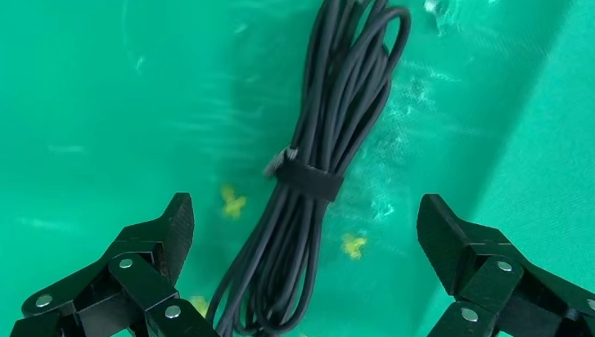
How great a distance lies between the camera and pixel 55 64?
0.565 ft

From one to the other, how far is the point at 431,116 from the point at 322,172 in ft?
0.208

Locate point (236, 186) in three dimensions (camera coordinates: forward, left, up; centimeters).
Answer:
(18.3, 3.1, -1.0)

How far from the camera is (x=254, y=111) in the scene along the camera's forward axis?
6.91 inches

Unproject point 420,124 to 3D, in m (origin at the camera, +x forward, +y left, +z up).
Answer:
(0.175, -0.059, 0.021)

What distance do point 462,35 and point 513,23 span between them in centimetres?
2.3

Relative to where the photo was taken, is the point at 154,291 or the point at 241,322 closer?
the point at 154,291

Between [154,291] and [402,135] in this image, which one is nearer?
[154,291]

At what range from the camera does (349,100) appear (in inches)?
6.02

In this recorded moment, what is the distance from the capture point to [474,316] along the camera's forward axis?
0.082 m

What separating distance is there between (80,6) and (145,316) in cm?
15.5

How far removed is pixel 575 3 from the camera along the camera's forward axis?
164mm

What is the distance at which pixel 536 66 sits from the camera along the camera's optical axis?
6.65 inches

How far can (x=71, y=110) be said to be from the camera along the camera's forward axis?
6.94 inches

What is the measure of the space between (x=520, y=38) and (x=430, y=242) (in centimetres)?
10.3

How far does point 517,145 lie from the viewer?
0.176 metres

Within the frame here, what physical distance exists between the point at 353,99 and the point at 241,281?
3.88 inches

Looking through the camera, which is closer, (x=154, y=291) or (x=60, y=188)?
(x=154, y=291)

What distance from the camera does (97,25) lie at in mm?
169

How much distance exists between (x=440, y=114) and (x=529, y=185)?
0.191ft

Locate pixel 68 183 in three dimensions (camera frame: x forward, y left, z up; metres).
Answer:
(0.183, 0.121, -0.008)
